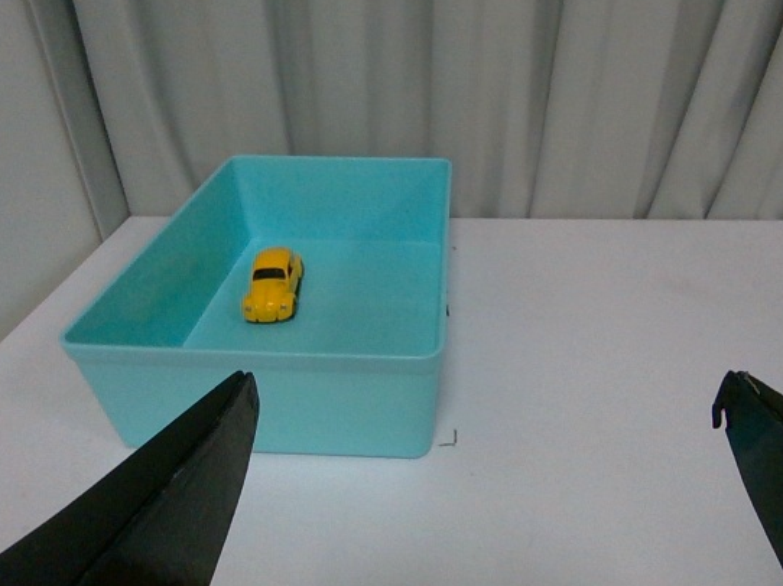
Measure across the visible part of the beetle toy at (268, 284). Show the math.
Actual size ~ 4.3 cm
Endpoints: (250, 281), (297, 290)
Size in the image = sqrt((297 - 250)**2 + (290 - 281)**2) = 48 px
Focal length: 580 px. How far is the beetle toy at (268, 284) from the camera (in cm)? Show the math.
Depth = focal length * actual size / size in the image = 580 * 4.3 / 48 = 52.0 cm
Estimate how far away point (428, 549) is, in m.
0.35
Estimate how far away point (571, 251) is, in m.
0.65
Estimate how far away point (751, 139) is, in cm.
62.0
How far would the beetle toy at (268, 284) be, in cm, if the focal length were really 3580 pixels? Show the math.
Depth = focal length * actual size / size in the image = 3580 * 4.3 / 48 = 320.7 cm
